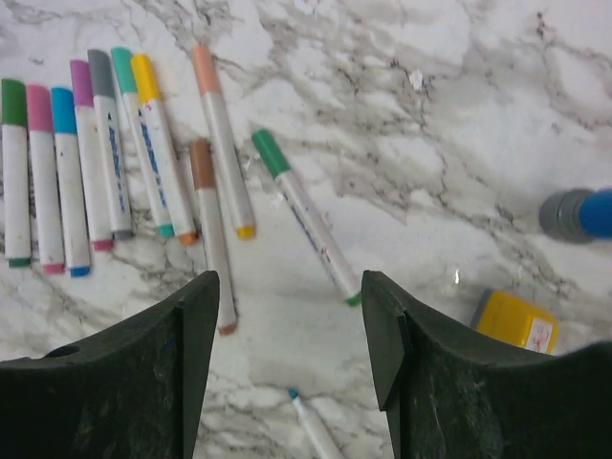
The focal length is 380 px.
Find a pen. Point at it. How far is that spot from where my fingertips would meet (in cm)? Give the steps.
Where the fingertips would meet: at (290, 277), depth ~ 14.9 cm
Pen: at (203, 171), depth ~ 23.3 cm
Ahead = object depth - fingertip depth = 23.3 - 14.9 = 8.4 cm
Right of the fingertips ~ -5.8 cm
Down from the fingertips ~ -5.5 cm
Distance = sqrt(ahead**2 + right**2 + down**2) = sqrt(8.4**2 + (-5.8)**2 + (-5.5)**2) = 11.6 cm
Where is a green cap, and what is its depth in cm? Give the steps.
Pixel: (271, 153)
Opposite edges: (257, 131), (281, 172)
Span in pixels = sqrt((281 - 257)**2 + (172 - 131)**2) = 48 px
True span ~ 3.0 cm
Distance from the camera = focal length * true span / span in pixels = 380 * 3.0 / 48 = 23.8 cm
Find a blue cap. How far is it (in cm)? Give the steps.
Pixel: (62, 100)
Opposite edges: (61, 88), (65, 133)
Span in pixels = sqrt((65 - 61)**2 + (133 - 88)**2) = 45 px
True span ~ 2.9 cm
Distance from the camera = focal length * true span / span in pixels = 380 * 2.9 / 45 = 24.5 cm
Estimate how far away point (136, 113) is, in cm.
23.5
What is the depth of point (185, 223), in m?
0.23
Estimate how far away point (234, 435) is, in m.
0.24
